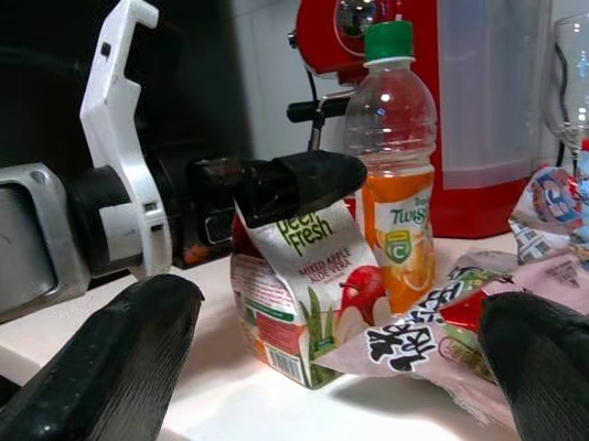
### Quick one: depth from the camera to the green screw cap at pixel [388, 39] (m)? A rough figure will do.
The green screw cap at pixel [388, 39] sits about 0.26 m away.

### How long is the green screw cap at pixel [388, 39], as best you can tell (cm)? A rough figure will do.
Best guess, 3 cm.

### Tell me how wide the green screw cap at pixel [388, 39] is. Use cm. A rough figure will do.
About 2 cm, judging by the image.

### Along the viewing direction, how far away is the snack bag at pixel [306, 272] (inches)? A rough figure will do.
Maybe 9 in.

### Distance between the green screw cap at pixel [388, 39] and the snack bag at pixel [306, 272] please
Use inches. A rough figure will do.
roughly 6 in

